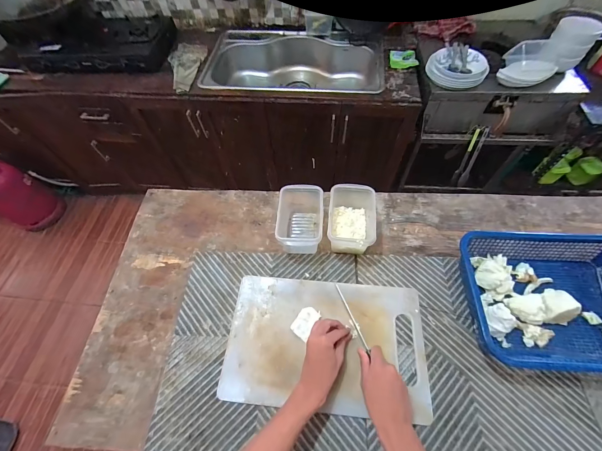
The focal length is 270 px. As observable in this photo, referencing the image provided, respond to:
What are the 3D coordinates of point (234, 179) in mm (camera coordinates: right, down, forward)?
(-404, -279, 1660)

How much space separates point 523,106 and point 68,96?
81.11 inches

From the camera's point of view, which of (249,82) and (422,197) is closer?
(422,197)

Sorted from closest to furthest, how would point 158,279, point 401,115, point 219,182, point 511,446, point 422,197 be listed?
1. point 511,446
2. point 158,279
3. point 422,197
4. point 401,115
5. point 219,182

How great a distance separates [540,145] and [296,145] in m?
1.09

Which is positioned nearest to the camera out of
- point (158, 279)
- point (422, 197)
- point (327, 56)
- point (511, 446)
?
point (511, 446)

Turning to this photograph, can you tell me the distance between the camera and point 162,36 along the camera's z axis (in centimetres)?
129.2

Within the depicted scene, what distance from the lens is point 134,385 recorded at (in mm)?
546

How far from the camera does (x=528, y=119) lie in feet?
3.75

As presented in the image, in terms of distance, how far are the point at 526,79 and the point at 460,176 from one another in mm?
419

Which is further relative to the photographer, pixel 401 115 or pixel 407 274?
pixel 401 115

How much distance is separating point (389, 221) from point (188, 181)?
1.50 meters

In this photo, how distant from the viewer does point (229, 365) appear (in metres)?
0.55

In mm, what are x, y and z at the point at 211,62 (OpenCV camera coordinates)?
(-441, -802, 1340)

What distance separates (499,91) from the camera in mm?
1072

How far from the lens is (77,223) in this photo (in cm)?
181.7

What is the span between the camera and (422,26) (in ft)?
4.27

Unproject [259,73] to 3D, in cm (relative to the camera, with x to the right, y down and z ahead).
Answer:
(-23.2, -85.3, 152.3)

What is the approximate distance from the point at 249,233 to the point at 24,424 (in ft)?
5.26

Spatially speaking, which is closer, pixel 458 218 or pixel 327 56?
pixel 458 218

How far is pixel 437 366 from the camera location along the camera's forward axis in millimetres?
531

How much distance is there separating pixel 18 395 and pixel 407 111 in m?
2.28

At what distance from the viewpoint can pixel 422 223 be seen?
70.1 cm
